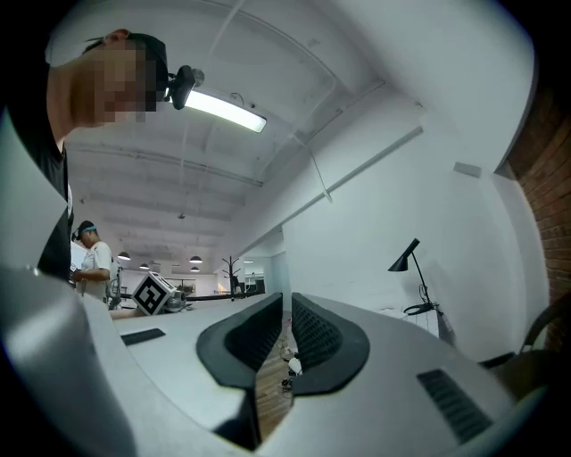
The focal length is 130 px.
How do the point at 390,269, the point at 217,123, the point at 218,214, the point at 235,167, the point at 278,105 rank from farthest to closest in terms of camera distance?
1. the point at 218,214
2. the point at 235,167
3. the point at 217,123
4. the point at 278,105
5. the point at 390,269

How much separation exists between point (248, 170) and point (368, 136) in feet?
7.86

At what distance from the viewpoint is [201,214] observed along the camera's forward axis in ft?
13.45

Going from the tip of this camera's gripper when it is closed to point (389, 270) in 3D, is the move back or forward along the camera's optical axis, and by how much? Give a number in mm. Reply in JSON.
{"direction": "forward", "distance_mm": 727}

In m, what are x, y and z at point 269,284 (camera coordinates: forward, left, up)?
(5.439, 0.734, -2.453)

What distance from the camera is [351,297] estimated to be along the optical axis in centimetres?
120.8

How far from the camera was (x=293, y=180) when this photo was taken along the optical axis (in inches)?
86.82

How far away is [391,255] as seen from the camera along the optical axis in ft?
3.25

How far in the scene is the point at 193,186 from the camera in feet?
9.69

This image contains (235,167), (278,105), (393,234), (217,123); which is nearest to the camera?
(393,234)

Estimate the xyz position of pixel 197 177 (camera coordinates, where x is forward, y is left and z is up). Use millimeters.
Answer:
(2728, 2118, 1178)

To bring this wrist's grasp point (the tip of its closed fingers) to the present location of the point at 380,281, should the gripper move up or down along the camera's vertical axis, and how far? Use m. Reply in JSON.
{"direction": "down", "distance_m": 0.443}

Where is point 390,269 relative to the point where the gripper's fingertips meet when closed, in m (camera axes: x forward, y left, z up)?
(0.726, -0.777, -0.263)

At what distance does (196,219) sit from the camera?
4.25 m

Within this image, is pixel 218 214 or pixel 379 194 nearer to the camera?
pixel 379 194

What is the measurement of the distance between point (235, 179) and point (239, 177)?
103 millimetres

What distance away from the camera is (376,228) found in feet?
3.73

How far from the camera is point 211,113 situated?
3.708 feet

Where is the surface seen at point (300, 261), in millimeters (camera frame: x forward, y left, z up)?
(1912, -191, -499)

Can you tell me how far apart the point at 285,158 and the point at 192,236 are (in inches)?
204.72

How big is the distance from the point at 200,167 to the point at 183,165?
1.115ft

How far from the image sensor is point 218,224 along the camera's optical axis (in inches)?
192.86

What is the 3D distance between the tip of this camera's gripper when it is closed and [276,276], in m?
5.79

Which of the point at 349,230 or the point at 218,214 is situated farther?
the point at 218,214

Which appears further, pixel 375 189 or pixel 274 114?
pixel 274 114

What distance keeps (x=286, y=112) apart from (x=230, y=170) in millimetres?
1708

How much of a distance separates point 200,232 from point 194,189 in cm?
256.5
